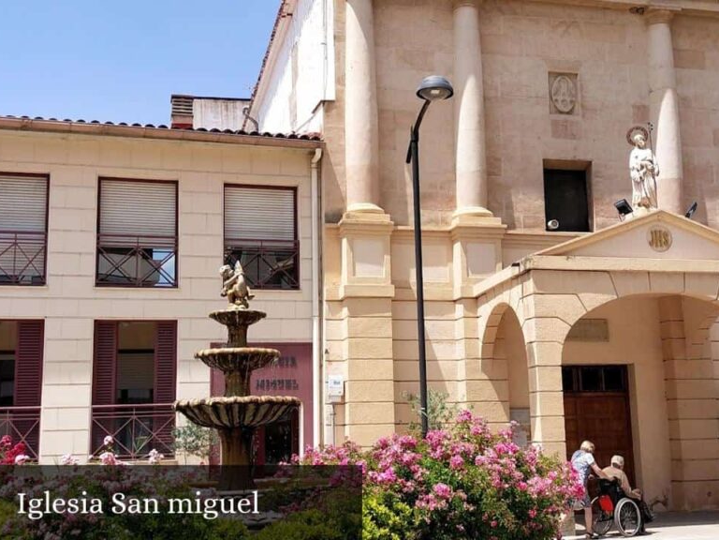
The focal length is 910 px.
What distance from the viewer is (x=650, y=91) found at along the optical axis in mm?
19305

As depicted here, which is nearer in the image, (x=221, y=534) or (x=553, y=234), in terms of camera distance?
(x=221, y=534)

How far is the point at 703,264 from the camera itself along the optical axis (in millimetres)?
15516

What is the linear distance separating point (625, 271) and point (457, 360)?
382 cm

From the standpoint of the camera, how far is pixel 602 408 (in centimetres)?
1841

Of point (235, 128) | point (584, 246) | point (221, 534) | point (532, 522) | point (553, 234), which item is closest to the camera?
point (221, 534)

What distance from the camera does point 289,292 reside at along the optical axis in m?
17.4

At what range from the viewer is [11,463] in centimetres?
1298

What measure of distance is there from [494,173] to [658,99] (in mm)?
4074

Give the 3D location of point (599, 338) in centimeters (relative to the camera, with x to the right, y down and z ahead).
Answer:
(482, 138, 1820)

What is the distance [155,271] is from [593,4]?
10.6 meters

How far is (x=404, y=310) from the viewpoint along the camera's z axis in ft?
57.1

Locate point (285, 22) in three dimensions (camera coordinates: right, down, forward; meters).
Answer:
(-1.86, -6.17, 22.94)

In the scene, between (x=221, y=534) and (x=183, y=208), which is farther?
(x=183, y=208)

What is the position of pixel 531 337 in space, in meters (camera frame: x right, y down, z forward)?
(2.79, 1.10, 14.75)

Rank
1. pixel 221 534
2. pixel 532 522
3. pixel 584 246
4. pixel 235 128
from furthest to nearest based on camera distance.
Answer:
pixel 235 128, pixel 584 246, pixel 532 522, pixel 221 534

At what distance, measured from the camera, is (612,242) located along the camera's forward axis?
15503 millimetres

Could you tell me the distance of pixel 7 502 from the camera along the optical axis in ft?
31.3

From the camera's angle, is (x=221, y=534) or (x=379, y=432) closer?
(x=221, y=534)

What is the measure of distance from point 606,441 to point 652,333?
241 centimetres

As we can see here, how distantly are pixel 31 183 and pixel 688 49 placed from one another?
13.9m

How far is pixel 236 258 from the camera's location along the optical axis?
17.5 metres

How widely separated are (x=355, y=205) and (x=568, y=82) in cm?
551
